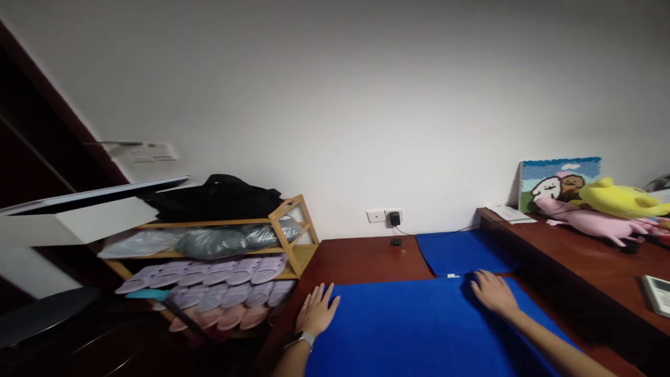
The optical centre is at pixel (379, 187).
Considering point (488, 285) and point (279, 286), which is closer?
point (488, 285)

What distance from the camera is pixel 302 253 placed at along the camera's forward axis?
2.554ft

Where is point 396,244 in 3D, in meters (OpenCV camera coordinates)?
(0.083, 0.372, 0.826)

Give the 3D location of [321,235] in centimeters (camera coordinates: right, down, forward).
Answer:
(-31.4, 34.1, 90.3)

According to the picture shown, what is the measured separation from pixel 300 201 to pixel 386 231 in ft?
1.531

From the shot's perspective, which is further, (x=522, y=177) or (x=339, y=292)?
(x=522, y=177)

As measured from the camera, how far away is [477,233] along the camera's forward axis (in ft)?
2.771

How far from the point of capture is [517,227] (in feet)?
2.239

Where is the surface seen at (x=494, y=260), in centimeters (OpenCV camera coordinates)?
(44.9, 38.3, 66.0)

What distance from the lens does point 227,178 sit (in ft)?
1.967

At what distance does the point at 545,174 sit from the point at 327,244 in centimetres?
109.6

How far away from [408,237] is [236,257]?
80.6cm

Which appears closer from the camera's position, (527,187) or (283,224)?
(283,224)

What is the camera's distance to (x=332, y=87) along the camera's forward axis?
1.105 meters

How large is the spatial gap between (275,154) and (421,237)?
3.280 feet

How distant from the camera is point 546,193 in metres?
0.747

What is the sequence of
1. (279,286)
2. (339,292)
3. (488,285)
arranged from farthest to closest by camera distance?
(279,286) → (339,292) → (488,285)

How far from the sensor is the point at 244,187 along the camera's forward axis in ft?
2.066

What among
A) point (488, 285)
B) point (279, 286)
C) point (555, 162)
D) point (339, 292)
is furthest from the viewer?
point (279, 286)

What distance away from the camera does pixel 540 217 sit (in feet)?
2.337

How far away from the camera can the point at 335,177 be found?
95.3 centimetres

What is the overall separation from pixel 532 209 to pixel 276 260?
1.178 m

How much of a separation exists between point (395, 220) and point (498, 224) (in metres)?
0.436
